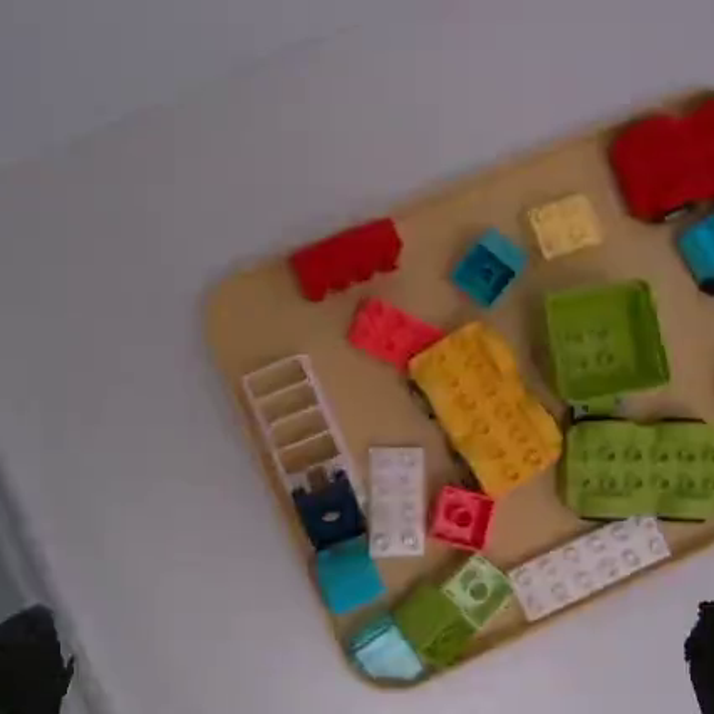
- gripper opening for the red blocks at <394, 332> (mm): 33
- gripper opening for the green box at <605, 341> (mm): 65
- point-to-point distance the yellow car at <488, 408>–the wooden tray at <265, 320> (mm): 145
